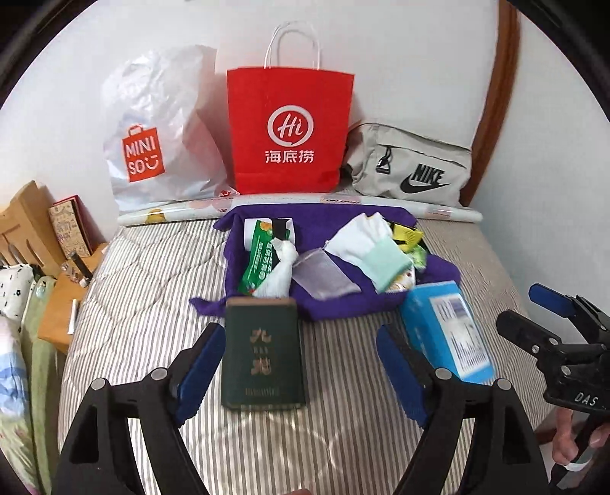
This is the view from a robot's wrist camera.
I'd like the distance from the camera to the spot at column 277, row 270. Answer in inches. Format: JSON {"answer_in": 12.4}
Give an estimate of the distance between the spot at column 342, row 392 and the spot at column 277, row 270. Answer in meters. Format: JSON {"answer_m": 0.179}
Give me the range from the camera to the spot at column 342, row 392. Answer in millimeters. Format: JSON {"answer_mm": 246}
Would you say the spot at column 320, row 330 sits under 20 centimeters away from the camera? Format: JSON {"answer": false}
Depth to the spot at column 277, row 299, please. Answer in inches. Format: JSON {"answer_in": 10.0}
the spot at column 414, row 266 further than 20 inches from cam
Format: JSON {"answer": false}
